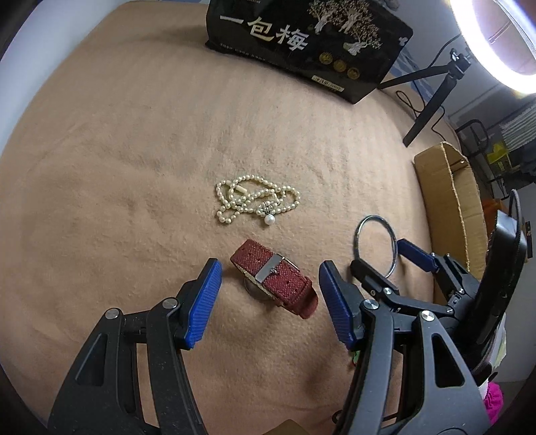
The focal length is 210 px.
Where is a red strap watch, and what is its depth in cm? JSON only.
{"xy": [267, 269], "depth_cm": 10.9}
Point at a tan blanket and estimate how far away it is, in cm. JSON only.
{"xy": [116, 157], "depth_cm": 13.9}
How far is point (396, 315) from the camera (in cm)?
6.8
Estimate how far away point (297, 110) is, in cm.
21.2
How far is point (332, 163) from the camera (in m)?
0.206
